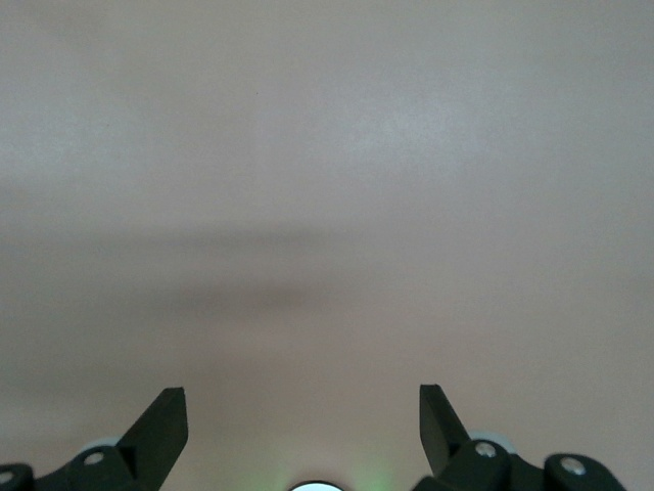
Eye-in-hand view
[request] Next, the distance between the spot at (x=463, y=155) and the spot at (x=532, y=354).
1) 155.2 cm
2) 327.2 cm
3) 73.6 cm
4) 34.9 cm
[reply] 4) 34.9 cm
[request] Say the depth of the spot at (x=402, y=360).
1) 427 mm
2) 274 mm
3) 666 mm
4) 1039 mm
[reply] 3) 666 mm
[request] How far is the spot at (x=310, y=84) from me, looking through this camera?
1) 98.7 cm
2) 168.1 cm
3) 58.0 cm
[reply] 3) 58.0 cm
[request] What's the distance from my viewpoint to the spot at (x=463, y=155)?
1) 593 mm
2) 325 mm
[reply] 1) 593 mm
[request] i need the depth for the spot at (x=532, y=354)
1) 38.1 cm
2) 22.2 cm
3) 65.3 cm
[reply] 3) 65.3 cm
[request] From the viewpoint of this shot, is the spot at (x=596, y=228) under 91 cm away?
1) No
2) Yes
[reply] 2) Yes
